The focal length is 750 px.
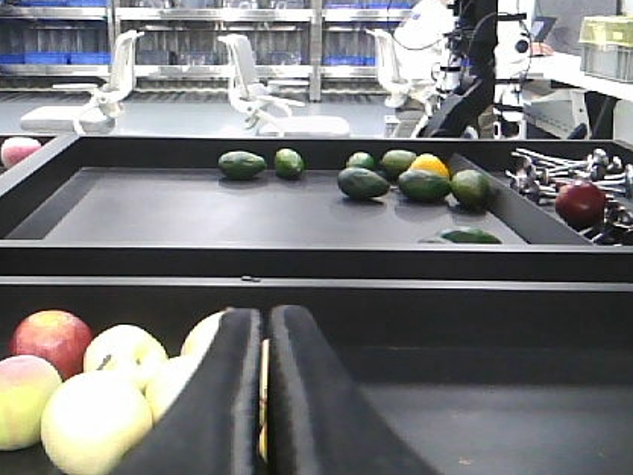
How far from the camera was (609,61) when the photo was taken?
2773 mm

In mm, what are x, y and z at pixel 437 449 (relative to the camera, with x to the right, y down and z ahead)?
(100, 176, 655)

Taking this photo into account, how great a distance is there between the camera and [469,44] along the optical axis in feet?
7.814

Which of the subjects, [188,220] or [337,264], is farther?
[188,220]

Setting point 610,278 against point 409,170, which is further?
point 409,170

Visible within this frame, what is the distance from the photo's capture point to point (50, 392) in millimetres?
630

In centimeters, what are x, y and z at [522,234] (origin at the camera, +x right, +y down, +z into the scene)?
(31.8, -0.6, 119.9)

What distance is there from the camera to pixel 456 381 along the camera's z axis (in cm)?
76.8

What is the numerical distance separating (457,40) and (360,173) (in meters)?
1.299

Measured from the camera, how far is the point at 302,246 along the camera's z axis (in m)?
0.908

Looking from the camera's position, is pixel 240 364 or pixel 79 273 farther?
pixel 79 273

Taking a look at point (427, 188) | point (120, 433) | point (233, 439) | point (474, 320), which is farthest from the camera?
point (427, 188)

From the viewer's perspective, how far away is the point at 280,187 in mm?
1445

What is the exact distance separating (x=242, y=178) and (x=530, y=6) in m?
1.281

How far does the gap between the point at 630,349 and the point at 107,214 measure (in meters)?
0.796

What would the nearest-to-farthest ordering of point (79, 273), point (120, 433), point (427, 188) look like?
point (120, 433)
point (79, 273)
point (427, 188)

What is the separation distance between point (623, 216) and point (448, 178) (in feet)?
1.012

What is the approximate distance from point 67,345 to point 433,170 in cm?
86.1

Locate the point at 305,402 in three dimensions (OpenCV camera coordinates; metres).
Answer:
(-0.001, 0.019, 0.089)

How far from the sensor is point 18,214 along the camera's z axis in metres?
1.153

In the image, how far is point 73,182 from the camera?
1423 millimetres

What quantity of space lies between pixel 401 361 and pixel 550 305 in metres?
0.172

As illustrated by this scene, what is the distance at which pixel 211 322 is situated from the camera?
0.705 meters
